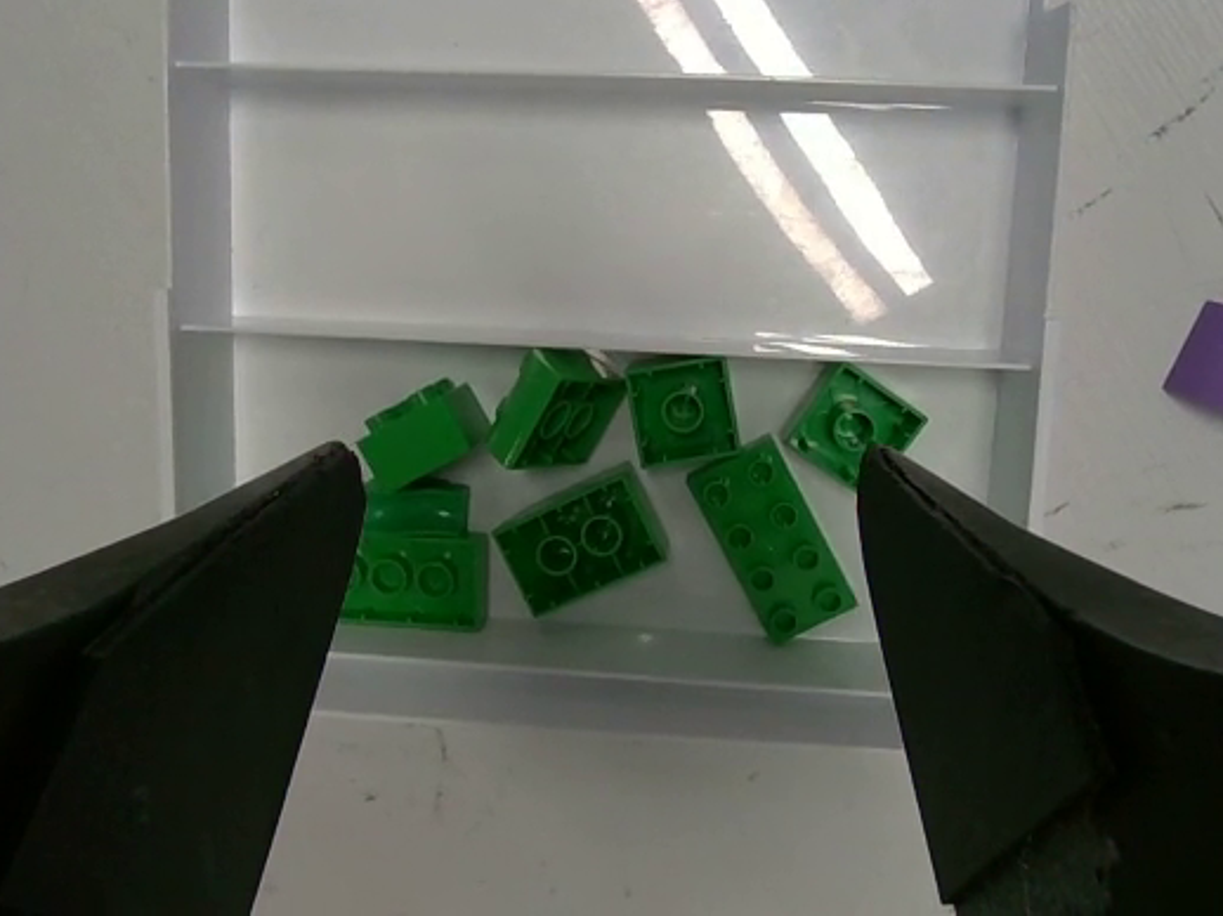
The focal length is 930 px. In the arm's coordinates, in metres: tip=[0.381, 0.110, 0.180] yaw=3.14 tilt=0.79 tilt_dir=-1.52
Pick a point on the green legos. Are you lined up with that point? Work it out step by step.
Green legos: pixel (579, 539)
Spot straight below the gripper: (651, 373)
Gap right in the picture ≈ -0.023 m
Gap up in the picture ≈ -0.054 m
Picture right, in the arm's axes = (cos(yaw), sin(yaw)) = (cos(3.14), sin(3.14)) = (-1.000, 0.002)
Picture up, in the arm's axes = (-sin(yaw), cos(yaw)) = (-0.002, -1.000)
Move = gap right × picture right + gap up × picture up = -0.023 × (-1.000, 0.002) + (-0.054) × (-0.002, -1.000) = (0.023, 0.054) m
Target = tip + move = (0.381, 0.110) + (0.023, 0.054) = (0.404, 0.164) m
Length of the move = √(0.023² + 0.054²) = 0.059 m
Lined up (within 0.02 m)? 0.059 ≥ 0.02, so no
